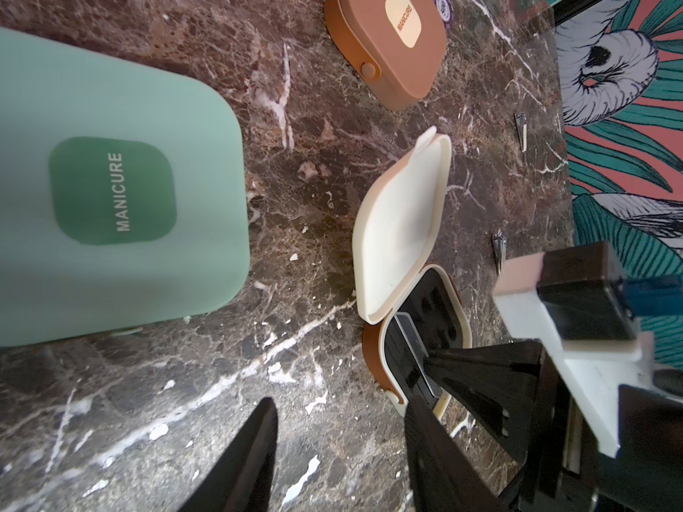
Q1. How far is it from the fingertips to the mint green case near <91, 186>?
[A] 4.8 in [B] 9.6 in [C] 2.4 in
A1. A

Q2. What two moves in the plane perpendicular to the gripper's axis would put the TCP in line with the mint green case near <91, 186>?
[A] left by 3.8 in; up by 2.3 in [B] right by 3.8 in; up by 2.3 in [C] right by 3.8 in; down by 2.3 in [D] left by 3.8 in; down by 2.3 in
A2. A

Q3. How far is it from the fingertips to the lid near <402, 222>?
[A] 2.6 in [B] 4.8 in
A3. B

